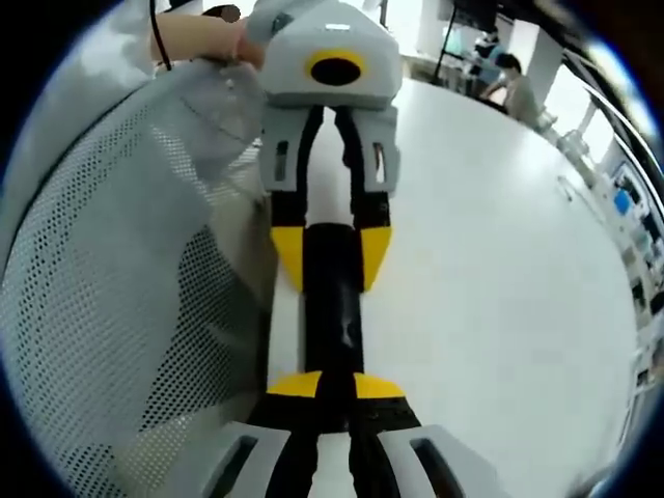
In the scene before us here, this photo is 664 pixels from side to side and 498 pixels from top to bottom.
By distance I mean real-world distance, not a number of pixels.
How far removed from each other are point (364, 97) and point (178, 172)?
0.163 meters

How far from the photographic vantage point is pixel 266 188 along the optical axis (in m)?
0.120

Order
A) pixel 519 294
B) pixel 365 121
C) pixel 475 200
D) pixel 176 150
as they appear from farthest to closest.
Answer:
pixel 475 200, pixel 519 294, pixel 176 150, pixel 365 121

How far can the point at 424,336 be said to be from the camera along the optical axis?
0.148m

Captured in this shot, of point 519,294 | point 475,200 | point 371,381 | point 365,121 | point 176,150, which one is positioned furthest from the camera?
point 475,200

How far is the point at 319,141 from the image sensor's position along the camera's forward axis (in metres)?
0.249

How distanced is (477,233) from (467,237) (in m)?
0.018

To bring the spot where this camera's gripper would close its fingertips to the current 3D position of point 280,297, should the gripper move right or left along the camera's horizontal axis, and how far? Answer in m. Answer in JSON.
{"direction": "left", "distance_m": 0.049}

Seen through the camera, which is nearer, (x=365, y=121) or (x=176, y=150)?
(x=365, y=121)

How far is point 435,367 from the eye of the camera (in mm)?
137

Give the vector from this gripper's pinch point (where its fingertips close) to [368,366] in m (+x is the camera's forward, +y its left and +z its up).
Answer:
(0.011, -0.014, -0.012)

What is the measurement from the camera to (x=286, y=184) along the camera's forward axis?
0.396ft

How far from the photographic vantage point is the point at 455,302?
160 mm

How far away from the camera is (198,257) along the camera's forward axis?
16.3 centimetres

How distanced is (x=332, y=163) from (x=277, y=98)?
0.134 m

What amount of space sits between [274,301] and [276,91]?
0.140m

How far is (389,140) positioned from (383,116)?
18mm

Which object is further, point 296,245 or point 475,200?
point 475,200

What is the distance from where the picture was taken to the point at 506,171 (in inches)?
10.36

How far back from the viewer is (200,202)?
17.3 centimetres

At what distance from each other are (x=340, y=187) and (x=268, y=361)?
171 millimetres

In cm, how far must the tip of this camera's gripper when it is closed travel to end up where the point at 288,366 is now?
4.3

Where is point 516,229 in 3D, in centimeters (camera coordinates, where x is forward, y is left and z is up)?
(20.2, -23.1, 4.7)

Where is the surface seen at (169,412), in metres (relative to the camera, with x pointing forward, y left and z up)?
(0.091, 0.108, -0.096)

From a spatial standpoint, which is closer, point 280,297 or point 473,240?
point 280,297

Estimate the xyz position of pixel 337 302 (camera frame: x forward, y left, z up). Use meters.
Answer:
(0.137, -0.003, -0.022)

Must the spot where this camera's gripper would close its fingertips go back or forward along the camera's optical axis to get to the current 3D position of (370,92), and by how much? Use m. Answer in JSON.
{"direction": "back", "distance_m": 0.034}
